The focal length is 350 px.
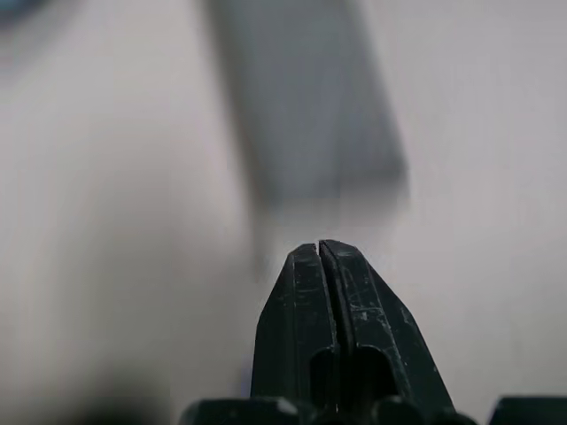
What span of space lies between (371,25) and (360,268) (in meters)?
0.12

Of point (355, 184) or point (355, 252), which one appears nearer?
point (355, 252)

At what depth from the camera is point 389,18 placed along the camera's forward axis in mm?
150

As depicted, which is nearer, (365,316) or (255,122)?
(365,316)

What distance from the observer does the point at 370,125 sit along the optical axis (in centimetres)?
14.6

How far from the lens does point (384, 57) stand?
0.15m

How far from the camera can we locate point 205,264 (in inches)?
6.32

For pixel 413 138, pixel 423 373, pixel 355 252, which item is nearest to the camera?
pixel 423 373

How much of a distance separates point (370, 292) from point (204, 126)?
0.12 metres

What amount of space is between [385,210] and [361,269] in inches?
3.02

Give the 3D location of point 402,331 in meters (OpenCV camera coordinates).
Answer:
(0.022, 0.021, 0.063)

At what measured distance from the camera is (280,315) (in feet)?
0.22

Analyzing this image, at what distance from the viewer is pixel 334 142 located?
0.483 ft

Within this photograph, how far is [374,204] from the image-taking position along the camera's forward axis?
0.15m

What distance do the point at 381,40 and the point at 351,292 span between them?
12.5cm

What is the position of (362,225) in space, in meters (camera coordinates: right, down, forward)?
(0.035, 0.003, 0.147)

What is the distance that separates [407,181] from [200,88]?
0.339 ft

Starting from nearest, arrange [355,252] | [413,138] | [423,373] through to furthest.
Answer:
1. [423,373]
2. [355,252]
3. [413,138]

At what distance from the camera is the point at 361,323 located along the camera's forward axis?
63mm

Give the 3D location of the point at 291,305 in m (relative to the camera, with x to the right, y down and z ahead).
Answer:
(0.002, 0.017, 0.068)

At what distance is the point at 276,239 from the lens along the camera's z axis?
0.15 metres

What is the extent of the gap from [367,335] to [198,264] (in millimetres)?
113

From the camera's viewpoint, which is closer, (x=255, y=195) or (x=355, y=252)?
(x=355, y=252)
